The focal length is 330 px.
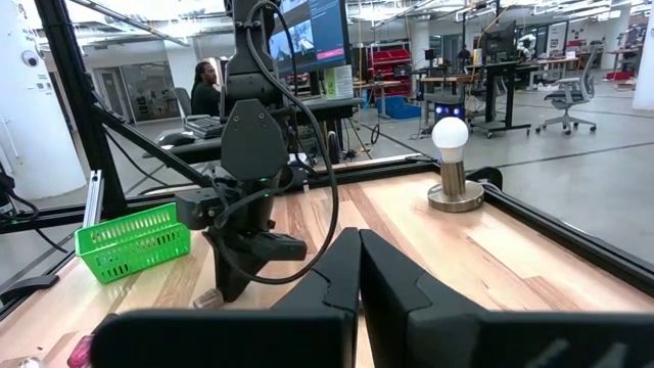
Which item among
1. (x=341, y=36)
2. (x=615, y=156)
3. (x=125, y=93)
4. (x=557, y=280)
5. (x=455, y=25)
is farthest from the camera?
(x=455, y=25)

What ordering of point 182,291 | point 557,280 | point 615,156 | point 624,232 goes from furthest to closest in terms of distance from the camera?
1. point 615,156
2. point 624,232
3. point 182,291
4. point 557,280

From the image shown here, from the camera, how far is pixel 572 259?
0.409m

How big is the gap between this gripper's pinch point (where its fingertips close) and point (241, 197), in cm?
26.7

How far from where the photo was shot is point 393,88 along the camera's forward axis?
516.4 cm

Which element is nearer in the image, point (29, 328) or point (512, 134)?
point (29, 328)

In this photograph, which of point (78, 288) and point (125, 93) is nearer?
point (78, 288)

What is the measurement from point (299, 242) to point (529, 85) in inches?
234.08

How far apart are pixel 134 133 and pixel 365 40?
4677 millimetres

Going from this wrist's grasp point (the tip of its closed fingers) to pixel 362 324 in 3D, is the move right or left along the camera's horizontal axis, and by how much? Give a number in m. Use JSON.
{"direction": "right", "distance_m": 0.025}

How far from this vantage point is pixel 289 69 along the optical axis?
1292mm

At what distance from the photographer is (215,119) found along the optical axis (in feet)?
4.722

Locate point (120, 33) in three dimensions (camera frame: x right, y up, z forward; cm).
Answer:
(-262.6, 191.8, 414.3)

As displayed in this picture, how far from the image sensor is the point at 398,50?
483.0 cm

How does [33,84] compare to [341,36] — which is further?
[33,84]

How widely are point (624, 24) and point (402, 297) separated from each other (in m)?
6.247

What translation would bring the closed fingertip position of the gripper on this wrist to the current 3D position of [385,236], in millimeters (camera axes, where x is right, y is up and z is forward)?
(80, -62, 405)

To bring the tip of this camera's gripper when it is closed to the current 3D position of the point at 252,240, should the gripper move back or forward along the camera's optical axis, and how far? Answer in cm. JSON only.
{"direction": "forward", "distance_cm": 23.8}

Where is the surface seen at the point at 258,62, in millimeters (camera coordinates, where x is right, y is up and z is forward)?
(-83, 146, 396)

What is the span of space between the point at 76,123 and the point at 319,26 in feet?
2.460

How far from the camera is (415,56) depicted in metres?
4.870

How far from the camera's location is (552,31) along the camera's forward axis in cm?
448.3

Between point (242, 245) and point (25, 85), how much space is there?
429.5 centimetres

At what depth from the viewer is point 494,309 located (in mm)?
339

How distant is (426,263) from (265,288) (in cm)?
21.2

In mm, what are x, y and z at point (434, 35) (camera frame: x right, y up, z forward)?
(1551, 2159, 4749)

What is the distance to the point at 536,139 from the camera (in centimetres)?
404.6
